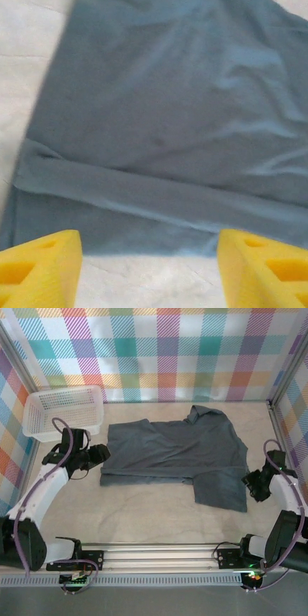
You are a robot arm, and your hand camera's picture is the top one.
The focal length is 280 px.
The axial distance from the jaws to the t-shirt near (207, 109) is 0.22 m.
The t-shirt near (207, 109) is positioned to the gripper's right.
